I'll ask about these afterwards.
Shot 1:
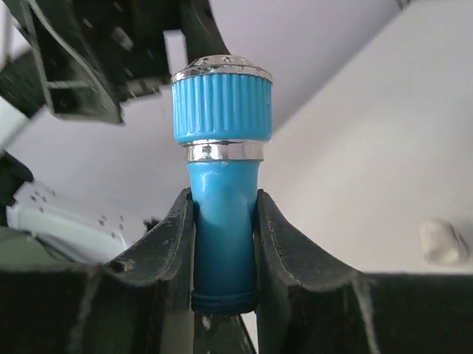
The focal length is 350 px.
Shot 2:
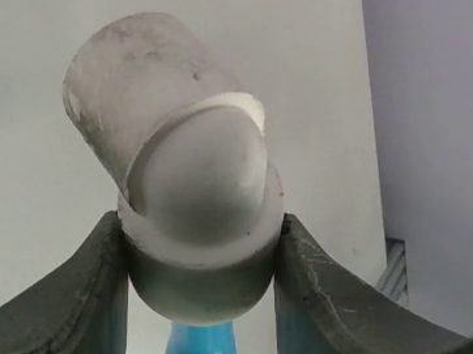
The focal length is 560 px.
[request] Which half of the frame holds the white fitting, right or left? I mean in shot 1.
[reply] Right
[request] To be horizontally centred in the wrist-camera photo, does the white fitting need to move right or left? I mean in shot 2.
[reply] Right
